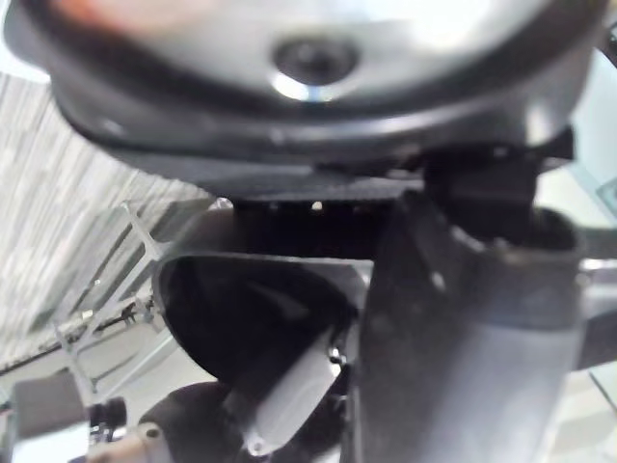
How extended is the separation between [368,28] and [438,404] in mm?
62

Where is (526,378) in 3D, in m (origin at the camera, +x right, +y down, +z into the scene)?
(0.032, 0.021, 0.045)

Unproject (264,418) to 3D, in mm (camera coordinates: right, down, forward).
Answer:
(-30, 89, 151)

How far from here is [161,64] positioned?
1.68 inches

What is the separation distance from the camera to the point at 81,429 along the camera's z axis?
0.112 metres

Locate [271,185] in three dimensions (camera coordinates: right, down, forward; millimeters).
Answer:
(-12, -15, 70)

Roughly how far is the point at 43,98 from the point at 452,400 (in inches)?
48.65

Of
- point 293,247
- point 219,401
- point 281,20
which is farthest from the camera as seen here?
point 219,401

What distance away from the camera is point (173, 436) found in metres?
0.146

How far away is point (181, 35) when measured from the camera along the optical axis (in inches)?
1.59

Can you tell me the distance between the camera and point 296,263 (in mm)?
169

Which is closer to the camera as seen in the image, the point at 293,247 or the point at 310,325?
the point at 293,247

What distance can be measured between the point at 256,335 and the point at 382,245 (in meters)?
0.131

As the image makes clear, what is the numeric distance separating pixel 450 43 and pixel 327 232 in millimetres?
75

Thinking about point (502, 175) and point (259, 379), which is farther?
point (259, 379)

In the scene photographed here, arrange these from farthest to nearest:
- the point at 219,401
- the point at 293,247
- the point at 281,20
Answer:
the point at 219,401, the point at 293,247, the point at 281,20

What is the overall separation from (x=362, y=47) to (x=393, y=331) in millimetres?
51

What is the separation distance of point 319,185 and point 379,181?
1.4 cm

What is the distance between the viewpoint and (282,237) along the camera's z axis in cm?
11.4

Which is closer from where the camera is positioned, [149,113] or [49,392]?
[149,113]

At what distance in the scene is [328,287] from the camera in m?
0.178

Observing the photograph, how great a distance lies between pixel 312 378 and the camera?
168 mm

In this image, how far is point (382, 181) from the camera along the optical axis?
6.5 cm
